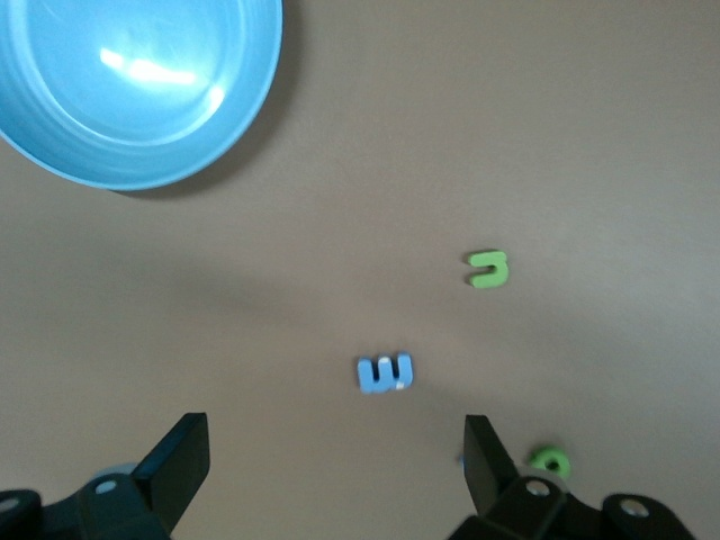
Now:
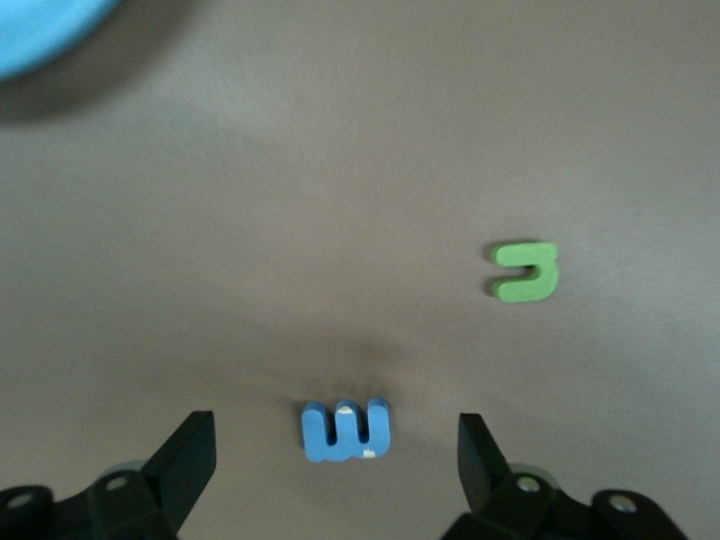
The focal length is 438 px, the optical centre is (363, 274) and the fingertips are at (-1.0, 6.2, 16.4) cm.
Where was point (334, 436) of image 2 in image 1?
[378, 377]
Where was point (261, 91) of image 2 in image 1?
[321, 169]
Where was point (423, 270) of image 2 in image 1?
[427, 271]
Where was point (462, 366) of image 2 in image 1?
[454, 328]
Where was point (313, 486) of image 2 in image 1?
[366, 409]
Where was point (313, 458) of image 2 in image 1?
[365, 391]
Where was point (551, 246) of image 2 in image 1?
[503, 253]
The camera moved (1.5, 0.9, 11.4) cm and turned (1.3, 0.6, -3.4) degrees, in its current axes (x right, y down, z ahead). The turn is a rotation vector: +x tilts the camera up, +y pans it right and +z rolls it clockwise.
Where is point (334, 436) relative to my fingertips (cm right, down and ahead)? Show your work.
In image 1: (378, 377)
Lens distortion: small
Corrected for the turn = (378, 377) rotated by (-1.3, -0.6, 3.4) degrees = (367, 388)
Disparity in y = 388 - 436 = -48 px
Pixels from centre = 388 - 274 = 114 px
Depth = (focal length · move down - pixels from centre · move ahead) / disparity = (438 · 0.9 - 114 · 11.4) / (-48) = (394.2 - 1299.6) / (-48) = -905.4 / (-48) = 18.9 cm
Right of the camera = (x - centre x) · depth / focal length = (334 - 363) · 18.9 / 438 = -1.3 cm
Down from the camera = (y - centre y) · depth / focal length = (436 - 274) · 18.9 / 438 = 7.0 cm
From the fingertips = (right, down, depth) - fingertips = (-1.3, 7.0, 18.9) - (-1.0, 6.2, 16.4) = (-0.3, 0.8, 2.5) cm
Between the fingers? no
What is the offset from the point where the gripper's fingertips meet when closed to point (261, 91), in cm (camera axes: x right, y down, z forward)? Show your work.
In image 1: (321, 169)
Lens distortion: small
Corrected for the turn = (321, 169) rotated by (-1.3, -0.6, 3.4) degrees = (323, 177)
Disparity in y = 177 - 91 = 86 px
Pixels from centre = 177 - 274 = -97 px
Depth = (focal length · move down - pixels from centre · move ahead) / disparity = (438 · 0.9 - (-97) · 11.4) / 86 = (394.2 - (-1105.8)) / 86 = 1500 / 86 = 17.4 cm
Right of the camera = (x - centre x) · depth / focal length = (261 - 363) · 17.4 / 438 = -4.1 cm
Down from the camera = (y - centre y) · depth / focal length = (91 - 274) · 17.4 / 438 = -7.3 cm
From the fingertips = (right, down, depth) - fingertips = (-4.1, -7.3, 17.4) - (-1.0, 6.2, 16.4) = (-3.1, -13.5, 1.0) cm
Between the fingers? no
